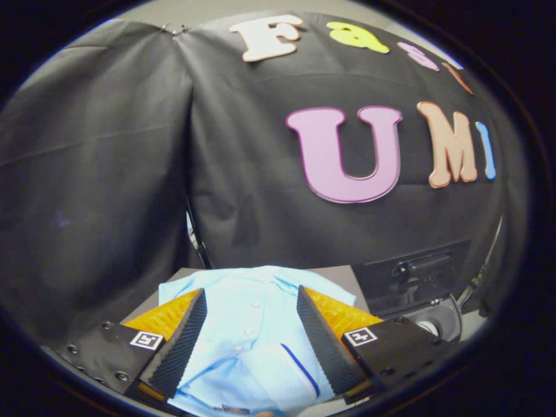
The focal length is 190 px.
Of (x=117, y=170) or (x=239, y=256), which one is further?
(x=239, y=256)

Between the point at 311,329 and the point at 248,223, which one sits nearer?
the point at 311,329

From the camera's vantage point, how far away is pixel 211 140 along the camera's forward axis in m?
0.56

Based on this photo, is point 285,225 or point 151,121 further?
point 285,225

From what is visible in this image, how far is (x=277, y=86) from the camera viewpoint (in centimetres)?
53.0

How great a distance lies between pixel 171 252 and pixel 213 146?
0.40 metres

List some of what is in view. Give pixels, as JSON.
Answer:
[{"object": "dark washing machine", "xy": [419, 278]}, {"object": "grey table", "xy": [346, 281]}, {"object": "light blue shirt", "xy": [251, 324]}]

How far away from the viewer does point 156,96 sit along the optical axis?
0.36 m

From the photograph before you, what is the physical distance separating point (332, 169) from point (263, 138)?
0.25 m

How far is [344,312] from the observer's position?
0.10m

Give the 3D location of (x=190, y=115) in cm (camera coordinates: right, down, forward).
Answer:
(-27.3, -35.5, 50.2)

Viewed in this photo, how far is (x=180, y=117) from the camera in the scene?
0.46 metres

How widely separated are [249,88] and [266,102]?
94 millimetres

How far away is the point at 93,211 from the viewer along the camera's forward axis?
24.0cm

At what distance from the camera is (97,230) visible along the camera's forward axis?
245 millimetres

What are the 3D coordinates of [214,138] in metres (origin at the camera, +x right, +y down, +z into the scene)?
(-0.204, -0.268, 0.565)

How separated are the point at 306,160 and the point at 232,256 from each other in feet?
1.45

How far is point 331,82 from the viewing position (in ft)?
1.63
